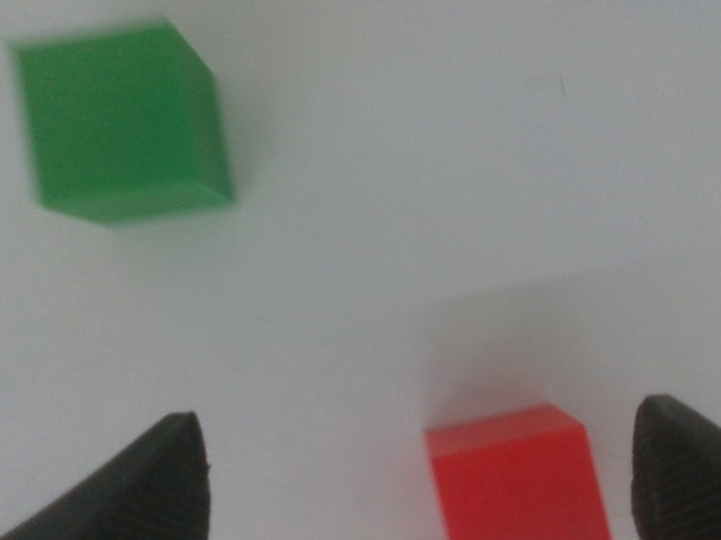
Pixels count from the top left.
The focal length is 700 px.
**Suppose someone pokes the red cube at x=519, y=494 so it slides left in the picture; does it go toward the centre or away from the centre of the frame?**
toward the centre

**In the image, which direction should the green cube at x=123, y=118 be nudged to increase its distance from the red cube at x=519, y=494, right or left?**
left

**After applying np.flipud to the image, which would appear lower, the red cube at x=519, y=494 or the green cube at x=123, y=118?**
the green cube

